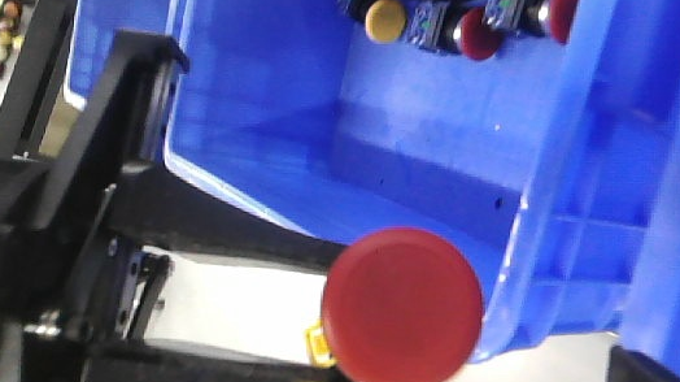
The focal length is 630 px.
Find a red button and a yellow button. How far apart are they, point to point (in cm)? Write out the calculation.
Red button: at (402, 296), depth ~ 13.7 cm
Yellow button: at (386, 18), depth ~ 51.8 cm
Offset in the image plane ~ 18.8 cm
Depth offset = 51.8 - 13.7 = 38.1 cm
Straight-line distance = sqrt(offset in the image plane**2 + depth offset**2) = sqrt(18.8**2 + 38.1**2) = 42.5 cm
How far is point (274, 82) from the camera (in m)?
0.56
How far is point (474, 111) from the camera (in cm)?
47.0
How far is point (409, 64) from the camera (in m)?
0.53
